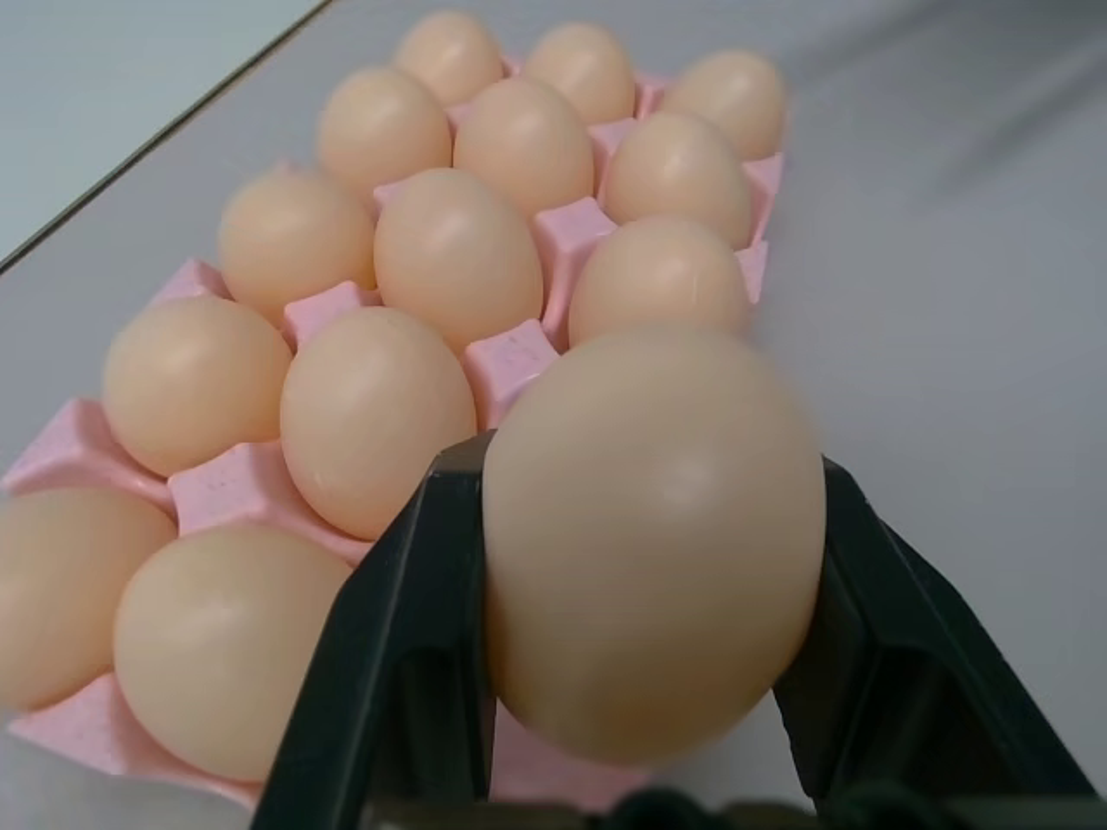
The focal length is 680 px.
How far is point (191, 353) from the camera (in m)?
0.13
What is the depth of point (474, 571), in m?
0.07
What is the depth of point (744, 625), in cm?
6.4
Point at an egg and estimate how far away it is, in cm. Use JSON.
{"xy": [654, 497], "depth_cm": 6.2}
